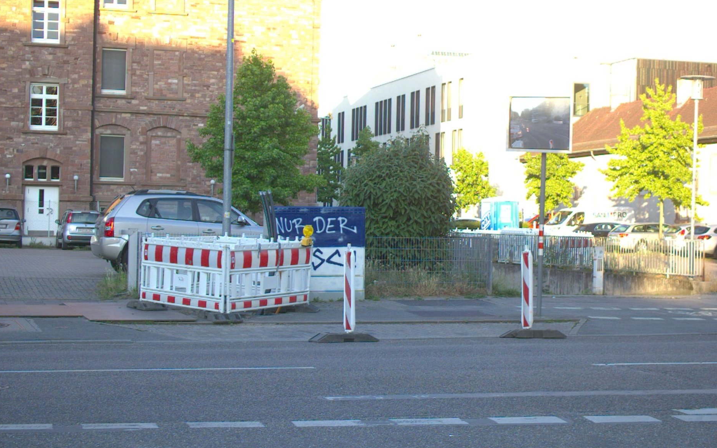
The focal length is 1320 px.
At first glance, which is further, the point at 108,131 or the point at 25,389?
the point at 108,131

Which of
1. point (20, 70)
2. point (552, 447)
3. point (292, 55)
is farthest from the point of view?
point (292, 55)

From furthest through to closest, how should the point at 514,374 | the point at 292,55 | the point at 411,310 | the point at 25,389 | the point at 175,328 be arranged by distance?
the point at 292,55 > the point at 411,310 > the point at 175,328 > the point at 514,374 > the point at 25,389

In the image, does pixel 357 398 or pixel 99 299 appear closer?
pixel 357 398

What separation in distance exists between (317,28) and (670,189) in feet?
57.6

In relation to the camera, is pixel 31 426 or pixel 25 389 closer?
pixel 31 426

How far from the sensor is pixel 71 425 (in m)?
8.67

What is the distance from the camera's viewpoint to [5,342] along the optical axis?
16.0 metres

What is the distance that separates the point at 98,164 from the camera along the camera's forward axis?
57491 mm

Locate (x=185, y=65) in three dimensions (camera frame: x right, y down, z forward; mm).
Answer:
(-7729, -7044, 58987)

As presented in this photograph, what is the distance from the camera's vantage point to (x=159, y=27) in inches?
2312

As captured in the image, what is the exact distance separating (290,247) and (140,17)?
4056 cm

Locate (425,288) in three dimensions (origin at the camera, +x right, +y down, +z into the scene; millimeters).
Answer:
(1213, 1156, 23822)

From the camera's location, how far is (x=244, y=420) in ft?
29.8

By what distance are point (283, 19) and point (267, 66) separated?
26.6ft

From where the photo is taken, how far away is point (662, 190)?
232 ft

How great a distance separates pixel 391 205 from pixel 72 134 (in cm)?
3461

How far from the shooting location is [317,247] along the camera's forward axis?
20.5 meters

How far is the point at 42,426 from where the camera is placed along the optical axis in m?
8.54

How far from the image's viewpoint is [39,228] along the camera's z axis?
57142mm

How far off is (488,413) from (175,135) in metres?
50.6

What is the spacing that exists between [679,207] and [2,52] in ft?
115

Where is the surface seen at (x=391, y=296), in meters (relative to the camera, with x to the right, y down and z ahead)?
(0.59, 1.27, 23.20)
